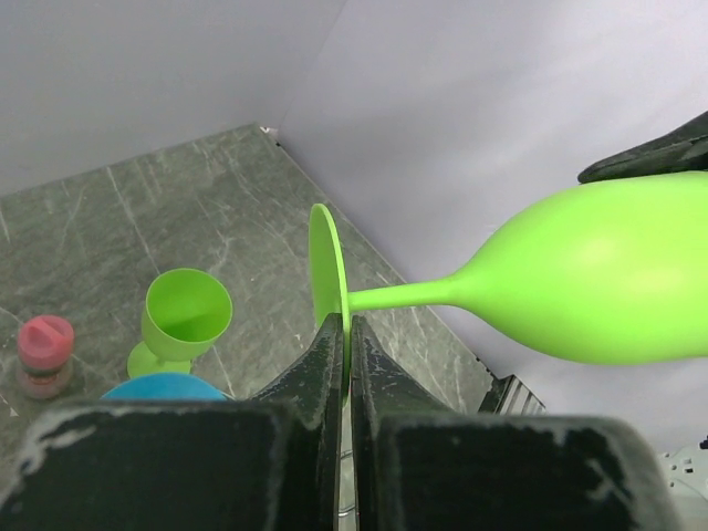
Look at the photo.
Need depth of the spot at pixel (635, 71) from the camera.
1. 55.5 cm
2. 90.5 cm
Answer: 1.
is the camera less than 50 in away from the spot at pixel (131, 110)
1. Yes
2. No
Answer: 1.
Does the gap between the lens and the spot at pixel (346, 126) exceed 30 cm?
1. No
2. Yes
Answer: 2.
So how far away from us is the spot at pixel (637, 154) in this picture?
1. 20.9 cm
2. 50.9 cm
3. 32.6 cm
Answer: 1.
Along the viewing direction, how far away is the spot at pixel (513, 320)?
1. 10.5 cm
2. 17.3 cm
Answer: 2.
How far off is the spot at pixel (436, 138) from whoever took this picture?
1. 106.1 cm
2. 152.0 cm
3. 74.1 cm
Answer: 3.
